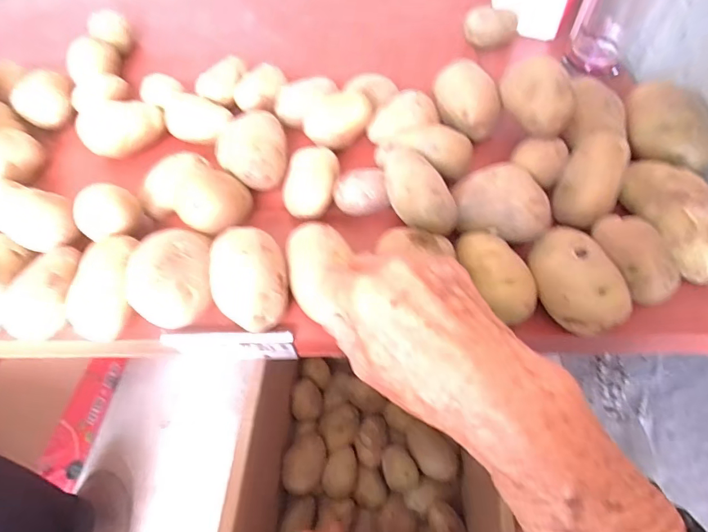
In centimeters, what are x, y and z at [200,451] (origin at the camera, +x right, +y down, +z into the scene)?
(-25.1, 30.3, 70.6)

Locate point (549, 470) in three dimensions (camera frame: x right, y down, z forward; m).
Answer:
(0.074, 0.078, 0.165)

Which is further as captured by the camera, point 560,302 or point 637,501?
point 560,302

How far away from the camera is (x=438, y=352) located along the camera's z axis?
0.192m

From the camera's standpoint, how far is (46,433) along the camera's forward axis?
0.594 meters

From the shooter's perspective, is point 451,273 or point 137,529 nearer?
point 451,273

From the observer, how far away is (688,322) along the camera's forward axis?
37.0 cm

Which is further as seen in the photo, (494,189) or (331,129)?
(331,129)

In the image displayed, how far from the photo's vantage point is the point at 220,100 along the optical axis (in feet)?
1.564

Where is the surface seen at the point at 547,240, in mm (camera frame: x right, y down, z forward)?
(154, -20, 345)

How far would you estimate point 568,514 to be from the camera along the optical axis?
16.0cm

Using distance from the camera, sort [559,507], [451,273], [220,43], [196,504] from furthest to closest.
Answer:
[196,504], [220,43], [451,273], [559,507]

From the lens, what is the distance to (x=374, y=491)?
2.042 ft

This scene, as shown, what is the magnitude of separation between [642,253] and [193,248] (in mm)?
345

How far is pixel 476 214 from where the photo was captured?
1.195 feet

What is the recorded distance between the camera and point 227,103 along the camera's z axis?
0.478 m

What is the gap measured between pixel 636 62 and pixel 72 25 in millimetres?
770

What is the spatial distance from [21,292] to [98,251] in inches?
2.51

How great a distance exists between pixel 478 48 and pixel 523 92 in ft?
0.614

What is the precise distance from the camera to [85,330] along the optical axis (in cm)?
33.9

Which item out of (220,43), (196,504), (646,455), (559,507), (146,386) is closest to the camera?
(559,507)

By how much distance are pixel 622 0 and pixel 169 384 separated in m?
0.854

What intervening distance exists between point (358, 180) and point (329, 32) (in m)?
0.319
